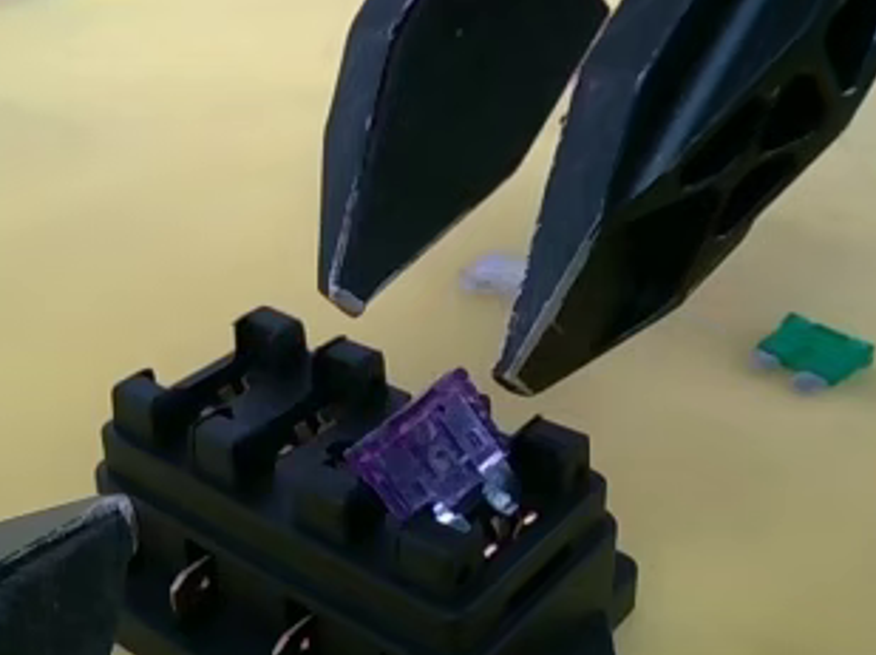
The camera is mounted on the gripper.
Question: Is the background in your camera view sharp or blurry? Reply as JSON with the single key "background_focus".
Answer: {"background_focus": "blurry"}

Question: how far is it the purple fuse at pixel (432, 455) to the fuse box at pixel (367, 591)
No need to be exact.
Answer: 18 mm

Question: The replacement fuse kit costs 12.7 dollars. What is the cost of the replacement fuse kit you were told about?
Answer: 12.7 dollars

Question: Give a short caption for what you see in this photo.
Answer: Purple fuse resting on a black fuse holder

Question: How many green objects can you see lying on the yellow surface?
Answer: There is one green object on the yellow surface.

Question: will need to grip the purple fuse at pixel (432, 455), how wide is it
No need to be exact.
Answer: 17 mm

